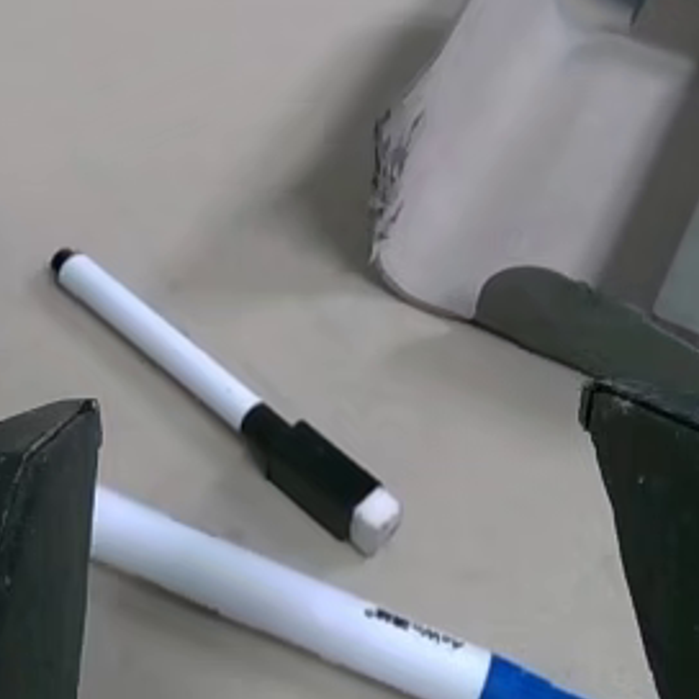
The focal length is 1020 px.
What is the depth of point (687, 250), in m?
0.21
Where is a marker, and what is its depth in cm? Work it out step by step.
Pixel: (268, 597)
Endpoints: (356, 671), (384, 607)
Size in the image = sqrt((384 - 356)^2 + (671 - 607)^2) = 70 px
Actual size: about 1.2 cm
Depth = focal length * actual size / size in the image = 1020 * 1.2 / 70 = 17.5 cm
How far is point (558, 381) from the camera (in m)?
0.23
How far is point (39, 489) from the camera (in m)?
0.08
